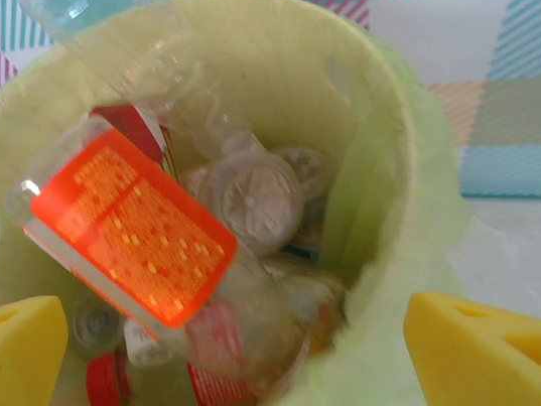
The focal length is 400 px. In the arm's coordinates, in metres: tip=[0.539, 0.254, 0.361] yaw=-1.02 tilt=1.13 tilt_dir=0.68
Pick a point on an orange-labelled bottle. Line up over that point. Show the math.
Orange-labelled bottle: at (131, 235)
Where the gripper would land: (267, 354)
Error right in the image: about -0.048 m
Error up in the image: about 0.042 m
Image right, in the arm's axes = (cos(yaw), sin(yaw)) = (cos(-1.02), sin(-1.02)) = (0.523, -0.852)
Image up, in the arm's axes = (-sin(yaw), cos(yaw)) = (0.852, 0.523)
Move = error right * image right + error up * image up = -0.048 * (0.523, -0.852) + 0.042 * (0.852, 0.523) = (0.011, 0.063) m
Goal = tip + move = (0.539, 0.254) + (0.011, 0.063) = (0.550, 0.317) m
Distance to move = sqrt(0.011^2 + 0.063^2) = 0.064 m
Already lined up (within 0.02 m)? 0.064 >= 0.02, so no
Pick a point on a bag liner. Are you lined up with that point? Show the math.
Bag liner: at (413, 194)
Where the gripper would land: (267, 354)
Error right in the image: about 0.057 m
Error up in the image: about 0.048 m
Image right, in the arm's axes = (cos(yaw), sin(yaw)) = (cos(-1.02), sin(-1.02)) = (0.523, -0.852)
Image up, in the arm's axes = (-sin(yaw), cos(yaw)) = (0.852, 0.523)
Move = error right * image right + error up * image up = 0.057 * (0.523, -0.852) + 0.048 * (0.852, 0.523) = (0.071, -0.023) m
Goal = tip + move = (0.539, 0.254) + (0.071, -0.023) = (0.610, 0.231) m
Distance to move = sqrt(0.071^2 + (-0.023)^2) = 0.075 m
Lined up (within 0.02 m)? 0.075 >= 0.02, so no
